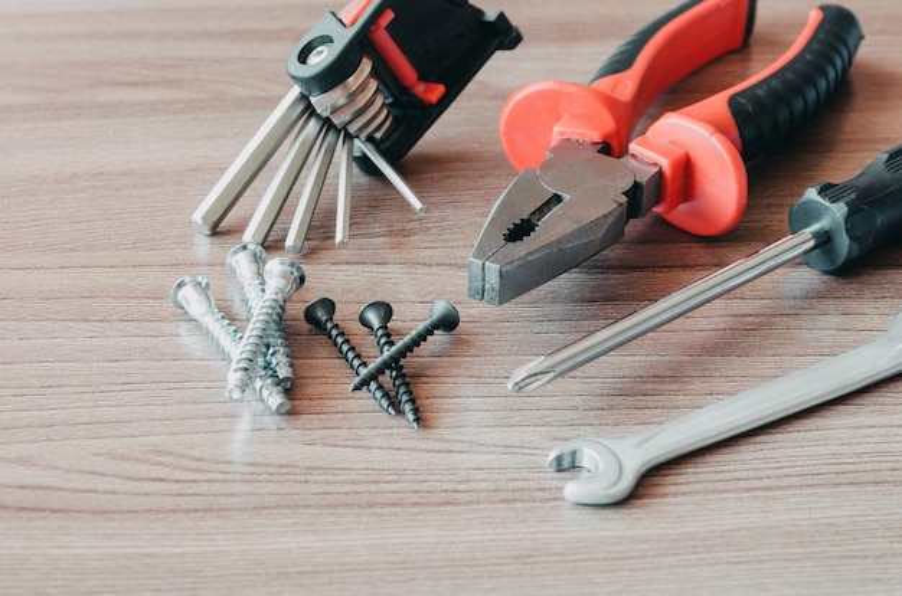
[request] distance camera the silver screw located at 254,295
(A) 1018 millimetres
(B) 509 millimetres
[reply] B
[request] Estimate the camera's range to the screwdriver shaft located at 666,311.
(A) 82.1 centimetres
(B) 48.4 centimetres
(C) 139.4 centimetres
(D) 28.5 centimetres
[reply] B
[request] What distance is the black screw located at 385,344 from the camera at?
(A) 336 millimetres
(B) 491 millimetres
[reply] B
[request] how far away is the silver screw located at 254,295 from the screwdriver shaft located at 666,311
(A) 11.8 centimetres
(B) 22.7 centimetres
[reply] A
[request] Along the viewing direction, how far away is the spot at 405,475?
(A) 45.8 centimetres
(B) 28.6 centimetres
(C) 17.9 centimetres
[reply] A
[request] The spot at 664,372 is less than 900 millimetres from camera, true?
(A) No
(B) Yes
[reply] B
